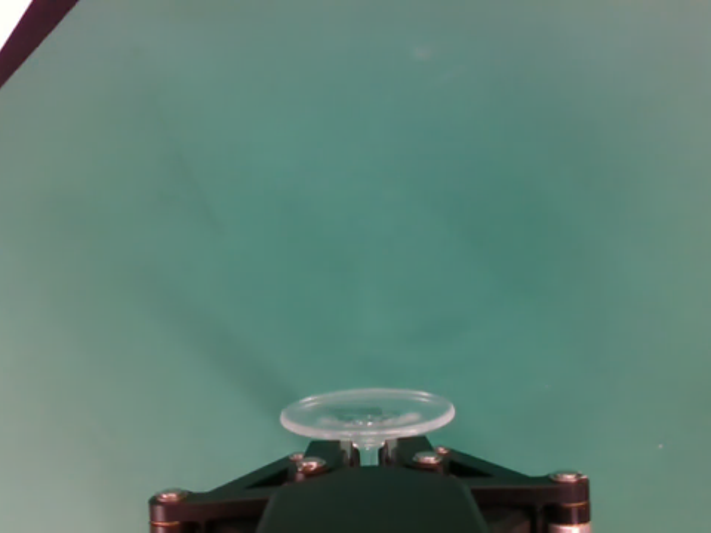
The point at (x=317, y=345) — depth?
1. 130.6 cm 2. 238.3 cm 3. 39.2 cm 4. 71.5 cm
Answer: 3
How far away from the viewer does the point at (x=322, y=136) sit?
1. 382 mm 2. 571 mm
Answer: 1
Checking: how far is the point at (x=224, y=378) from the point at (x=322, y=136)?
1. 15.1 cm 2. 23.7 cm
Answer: 1
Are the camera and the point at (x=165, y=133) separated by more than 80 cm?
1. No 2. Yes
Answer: 1
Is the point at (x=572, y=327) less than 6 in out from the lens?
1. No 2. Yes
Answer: 1
